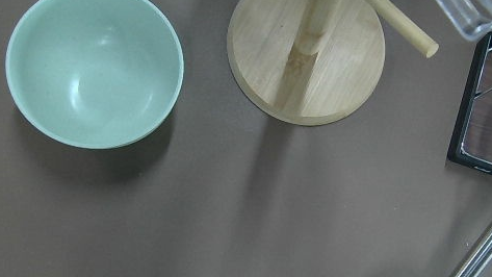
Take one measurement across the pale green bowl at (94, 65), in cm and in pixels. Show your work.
Actual size ≈ 13.3 cm
Opposite edges: (6, 55), (182, 77)
Size in the image = √((182 − 6)² + (77 − 55)²) = 177 px
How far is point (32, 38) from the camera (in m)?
0.384
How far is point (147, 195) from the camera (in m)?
0.426
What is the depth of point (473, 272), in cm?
41.5
